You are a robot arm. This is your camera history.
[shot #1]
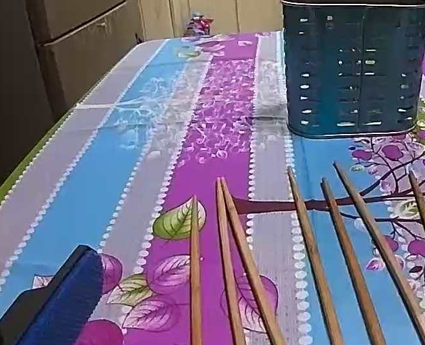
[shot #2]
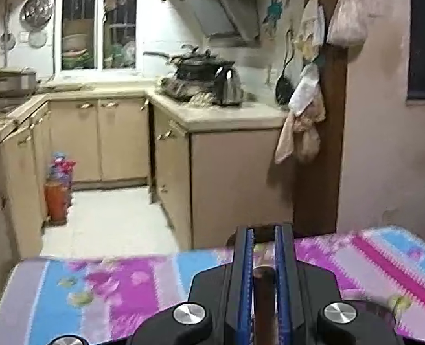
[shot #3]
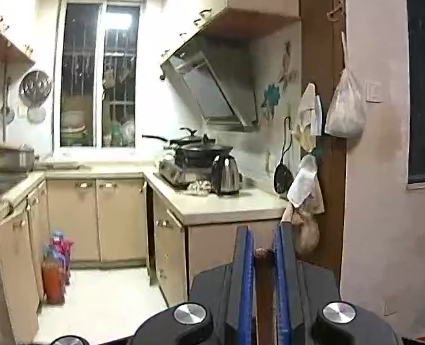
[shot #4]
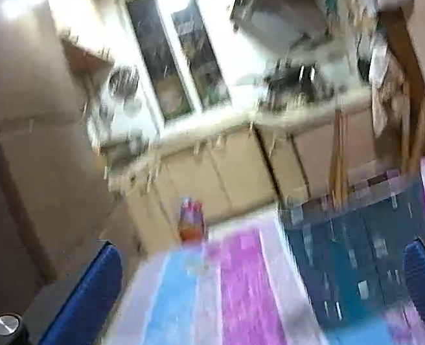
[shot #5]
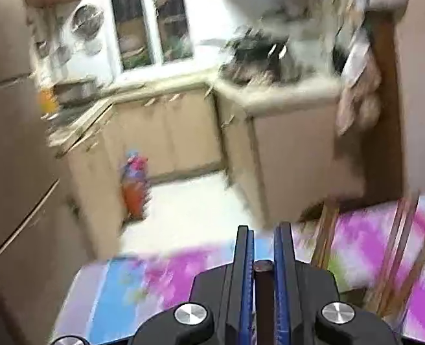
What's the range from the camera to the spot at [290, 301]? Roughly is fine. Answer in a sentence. The camera is 9 centimetres from the spot at [290, 301].
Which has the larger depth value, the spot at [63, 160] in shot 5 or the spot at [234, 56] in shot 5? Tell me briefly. Probably the spot at [234, 56] in shot 5.
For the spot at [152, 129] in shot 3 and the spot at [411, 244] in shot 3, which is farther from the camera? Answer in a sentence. It would be the spot at [152, 129] in shot 3.
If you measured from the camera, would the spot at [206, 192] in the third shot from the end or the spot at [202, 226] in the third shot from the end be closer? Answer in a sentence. The spot at [202, 226] in the third shot from the end is nearer the lens.
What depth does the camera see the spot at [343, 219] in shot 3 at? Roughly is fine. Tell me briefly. 154 centimetres or so.
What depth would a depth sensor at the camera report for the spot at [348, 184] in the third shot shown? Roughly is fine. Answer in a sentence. It's roughly 152 centimetres from the lens.
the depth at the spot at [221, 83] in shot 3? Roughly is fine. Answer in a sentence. I'd say 227 centimetres.
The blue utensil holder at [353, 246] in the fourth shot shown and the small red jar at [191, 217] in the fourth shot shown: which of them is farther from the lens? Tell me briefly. the small red jar
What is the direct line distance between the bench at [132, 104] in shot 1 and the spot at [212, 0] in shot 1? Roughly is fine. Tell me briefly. Somewhere around 277 centimetres.
